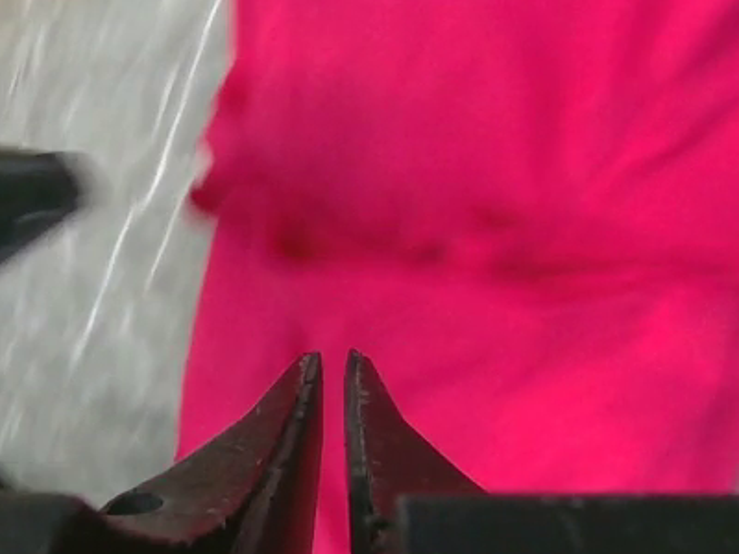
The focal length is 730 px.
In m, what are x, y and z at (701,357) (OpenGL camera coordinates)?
(0.098, -0.024, -0.215)

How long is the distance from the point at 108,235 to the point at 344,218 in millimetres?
177

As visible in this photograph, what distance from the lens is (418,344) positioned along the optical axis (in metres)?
0.27

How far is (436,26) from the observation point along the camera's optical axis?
24.0 centimetres

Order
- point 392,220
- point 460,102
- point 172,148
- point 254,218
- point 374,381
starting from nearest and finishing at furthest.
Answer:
point 374,381
point 460,102
point 392,220
point 254,218
point 172,148

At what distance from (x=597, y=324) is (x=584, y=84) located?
0.07 m

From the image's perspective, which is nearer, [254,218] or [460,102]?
[460,102]

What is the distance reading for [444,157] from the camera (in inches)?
9.66

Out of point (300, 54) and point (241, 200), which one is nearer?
point (300, 54)

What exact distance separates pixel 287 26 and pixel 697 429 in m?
0.20

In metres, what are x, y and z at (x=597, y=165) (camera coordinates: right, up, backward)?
(0.068, 0.034, -0.219)

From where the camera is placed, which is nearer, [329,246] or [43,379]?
[329,246]

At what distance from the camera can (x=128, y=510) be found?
2.89 inches

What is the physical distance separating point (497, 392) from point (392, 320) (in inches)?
1.84

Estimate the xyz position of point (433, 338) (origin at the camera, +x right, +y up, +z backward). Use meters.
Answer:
(0.023, -0.022, -0.261)

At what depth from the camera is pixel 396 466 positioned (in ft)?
0.29

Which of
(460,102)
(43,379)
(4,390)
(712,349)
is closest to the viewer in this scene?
(712,349)

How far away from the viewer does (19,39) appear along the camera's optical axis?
1.371 ft

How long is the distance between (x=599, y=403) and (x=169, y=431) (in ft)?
0.77

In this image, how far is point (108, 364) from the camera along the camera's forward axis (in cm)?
40.4

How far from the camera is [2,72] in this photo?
432 mm

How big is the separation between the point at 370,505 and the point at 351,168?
19.9 cm

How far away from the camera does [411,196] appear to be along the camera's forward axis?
25.4cm
